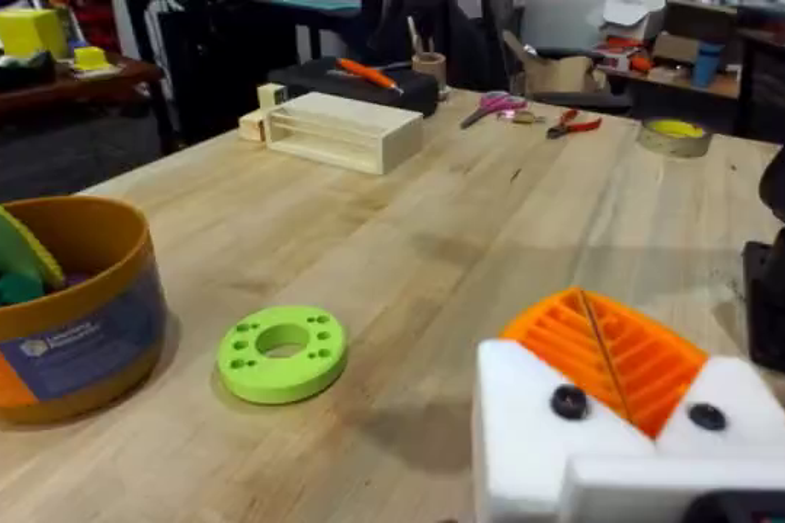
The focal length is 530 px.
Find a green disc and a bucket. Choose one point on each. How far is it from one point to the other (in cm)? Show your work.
Green disc: pixel (284, 350), depth ≈ 39.3 cm
Bucket: pixel (66, 320), depth ≈ 29.5 cm
Gap in the image plane ≈ 9.6 cm
Depth gap = 39.3 − 29.5 = 9.8 cm
Straight-line distance = √(gap in the image plane² + depth gap²) = √(9.6² + 9.8²) = 13.7 cm
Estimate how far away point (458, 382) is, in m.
0.380
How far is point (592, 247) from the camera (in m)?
0.551
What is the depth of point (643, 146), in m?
0.816
